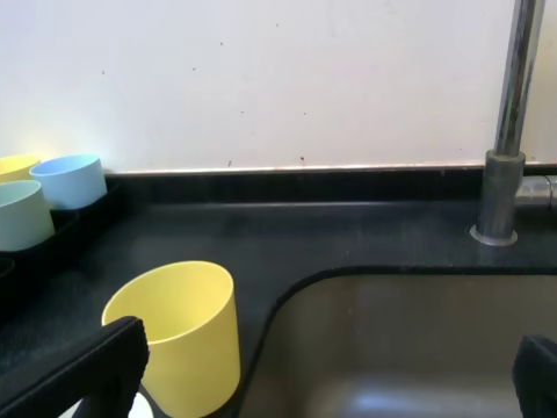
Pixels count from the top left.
- If you index the photo as a matrix with rows counted from the top, does the yellow cup at [178, 296] sit in an earlier row than the faucet?
- No
- Between saying the green cup at [5, 215] is on the photo's right and saying it is on the photo's left, which is accurate, the first or the second?
- The second
- To nest the yellow cup at [178, 296] onto the faucet, which horizontal direction must the yellow cup at [178, 296] move as the camera sees it: right or left?
- Right
- Nudging the faucet sideways with fingers on its left side in the camera's view: toward the gripper or away from the gripper?
- Away from the gripper
- To slide the yellow cup at [178, 296] horizontally in the image until it touches the green cup at [5, 215], which way does the yellow cup at [178, 296] move, right or left?
- Left
- If you crop this photo from the bottom edge upward, is the yellow cup at [178, 296] the last of the two to be cut away, compared with the faucet?
- No
